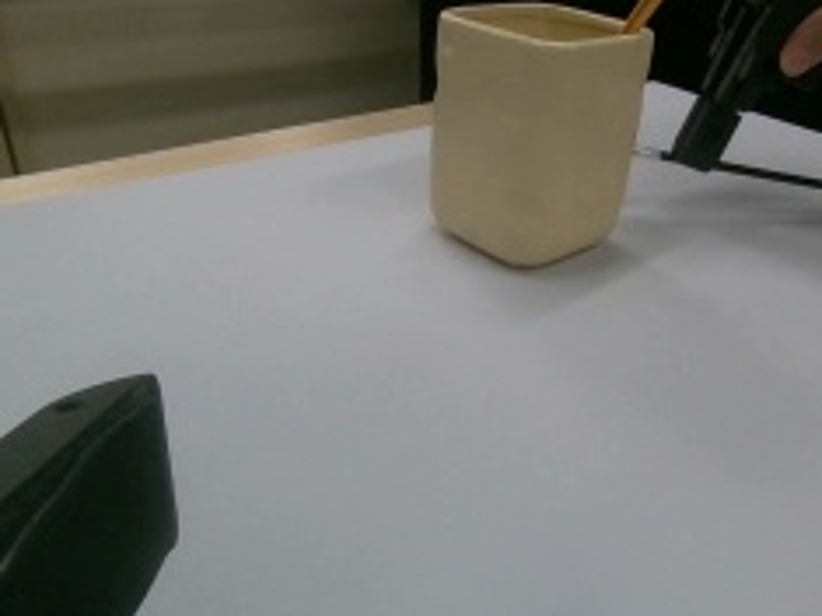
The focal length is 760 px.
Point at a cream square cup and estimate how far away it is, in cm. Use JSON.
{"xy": [543, 68], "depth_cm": 31.8}
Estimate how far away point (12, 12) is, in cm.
125.7
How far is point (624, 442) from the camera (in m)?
0.273
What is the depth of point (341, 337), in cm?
31.6
